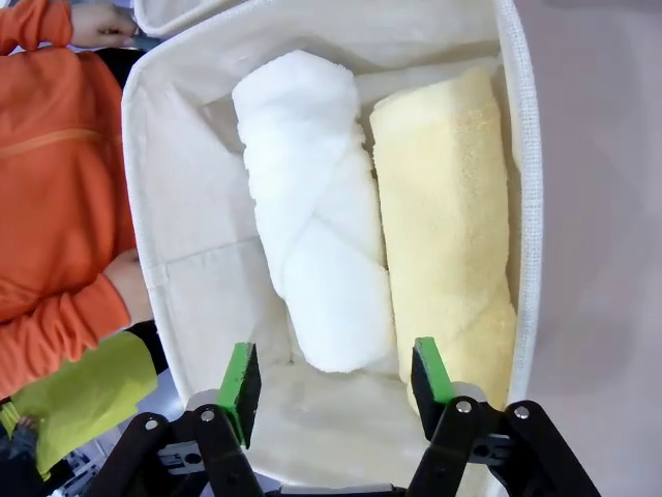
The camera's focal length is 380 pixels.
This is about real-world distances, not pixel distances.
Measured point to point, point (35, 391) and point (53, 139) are 1.127m apart.
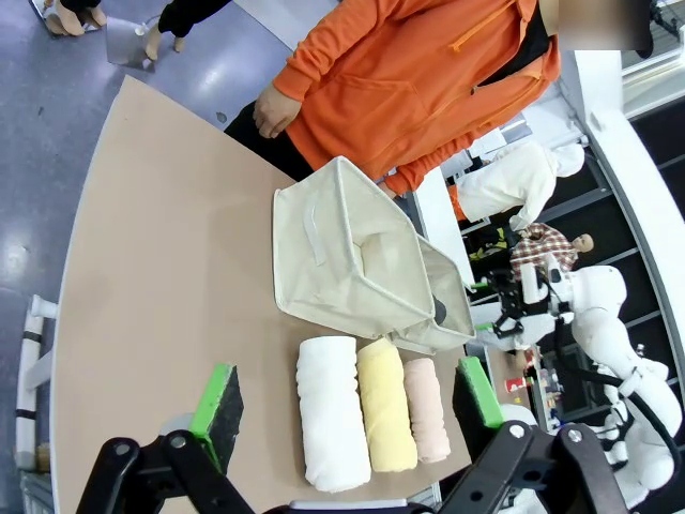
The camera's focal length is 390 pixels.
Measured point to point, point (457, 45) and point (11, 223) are 1.257m apart.
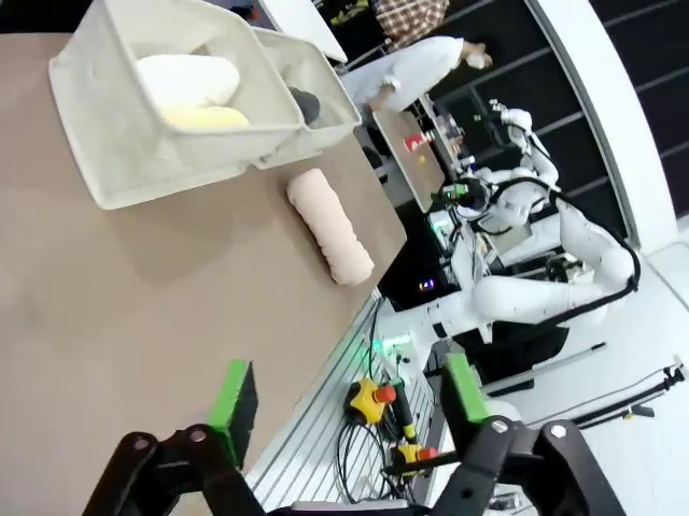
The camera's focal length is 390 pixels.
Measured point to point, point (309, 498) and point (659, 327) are 3.529m apart.
